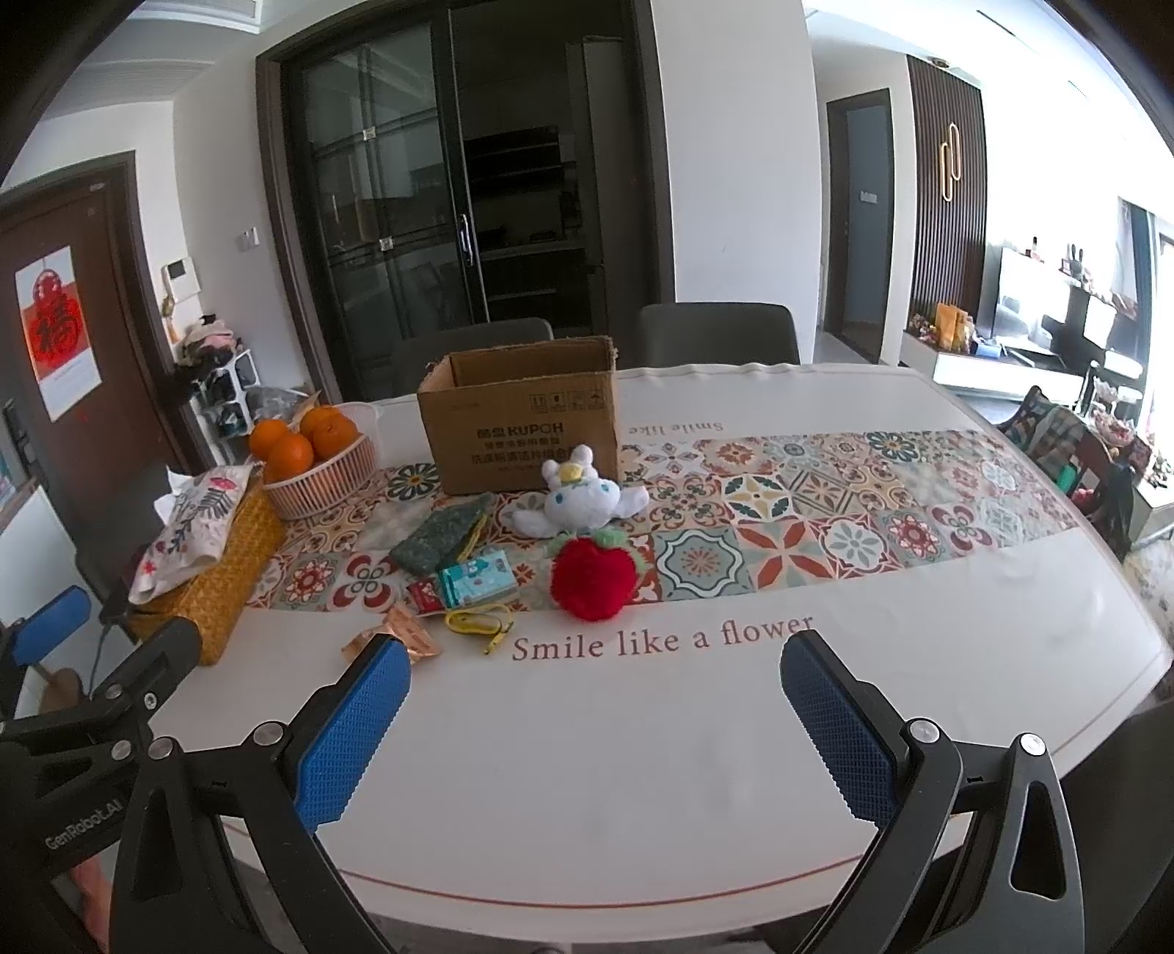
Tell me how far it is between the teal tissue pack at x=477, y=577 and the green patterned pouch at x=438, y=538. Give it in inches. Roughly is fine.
about 3in
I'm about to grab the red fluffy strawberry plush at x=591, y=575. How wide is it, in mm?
about 78mm
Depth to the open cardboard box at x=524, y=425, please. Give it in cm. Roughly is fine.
about 51cm
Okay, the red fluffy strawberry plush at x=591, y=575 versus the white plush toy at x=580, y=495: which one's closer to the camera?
the red fluffy strawberry plush
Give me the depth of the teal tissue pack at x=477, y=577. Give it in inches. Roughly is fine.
about 17in
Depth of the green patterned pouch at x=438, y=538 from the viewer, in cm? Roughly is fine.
about 47cm
